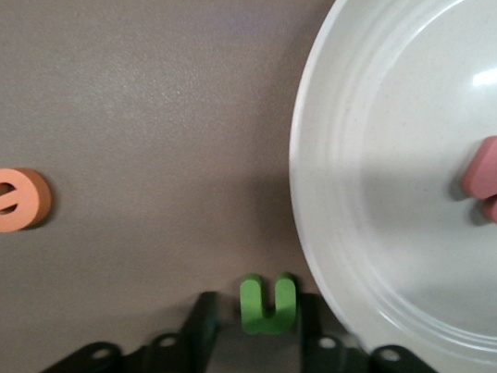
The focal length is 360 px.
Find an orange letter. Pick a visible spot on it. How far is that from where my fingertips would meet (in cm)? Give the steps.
Where the fingertips would meet: at (259, 315), depth: about 16.4 cm
Orange letter: at (18, 197), depth: about 14.2 cm
Ahead = object depth - fingertip depth = 14.2 - 16.4 = -2.2 cm
Right of the fingertips: about -9.5 cm
Down from the fingertips: about -5.5 cm
Total distance = sqrt(ahead^2 + right^2 + down^2) = sqrt((-2.2)^2 + (-9.5)^2 + (-5.5)^2) = 11.2 cm
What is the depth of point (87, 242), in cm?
15.2
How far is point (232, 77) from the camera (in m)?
0.144
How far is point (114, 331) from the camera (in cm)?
15.6
